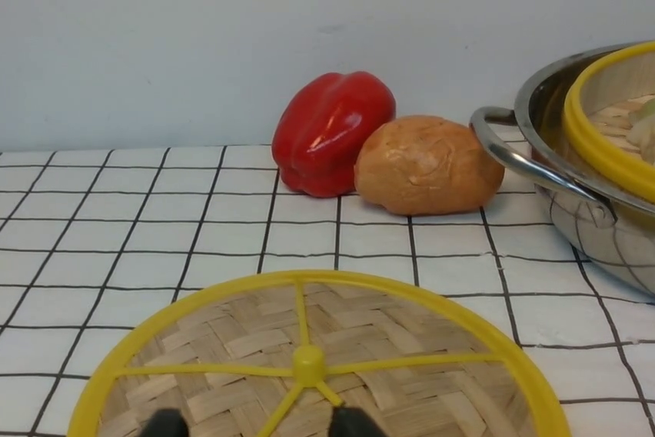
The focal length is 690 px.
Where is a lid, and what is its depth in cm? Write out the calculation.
Position in the image: (286, 343)
Edge pixels: (74, 411), (562, 411)
Span in pixels = 562 − 74 = 488 px
Actual span ≈ 21.3 cm
Depth = focal length × actual span / span in pixels = 690 × 21.3 / 488 = 30.1 cm
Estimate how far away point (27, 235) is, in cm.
48.8
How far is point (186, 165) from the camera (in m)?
0.560
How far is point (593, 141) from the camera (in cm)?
39.0
